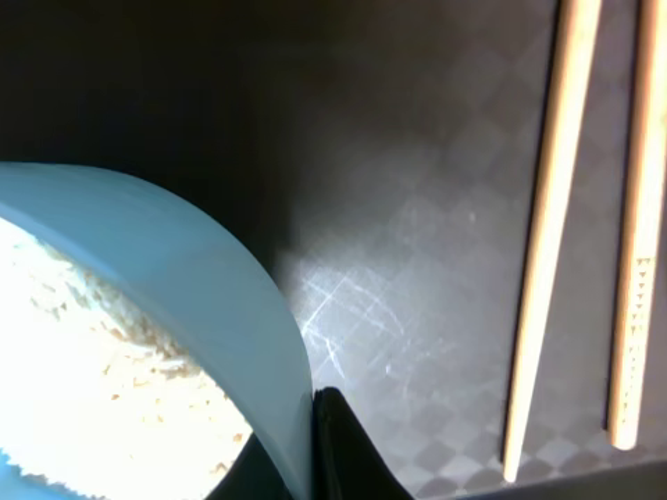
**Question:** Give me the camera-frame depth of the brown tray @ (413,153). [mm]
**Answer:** The brown tray @ (413,153) has a depth from the camera of 118 millimetres.

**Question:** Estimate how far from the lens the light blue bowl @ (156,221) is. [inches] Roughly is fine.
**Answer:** In this image, the depth of the light blue bowl @ (156,221) is roughly 3 inches.

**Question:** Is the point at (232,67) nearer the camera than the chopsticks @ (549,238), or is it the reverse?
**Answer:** Of the chopsticks @ (549,238) and the point at (232,67), the one nearer the lens is the point at (232,67).

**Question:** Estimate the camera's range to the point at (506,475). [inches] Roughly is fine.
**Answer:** The camera sees the point at (506,475) at a depth of 7 inches.

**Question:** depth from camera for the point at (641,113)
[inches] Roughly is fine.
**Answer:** From the lens, the point at (641,113) is about 5 inches away.

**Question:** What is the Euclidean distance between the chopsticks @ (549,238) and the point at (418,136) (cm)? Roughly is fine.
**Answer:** The distance of the chopsticks @ (549,238) from the point at (418,136) is about 5 centimetres.

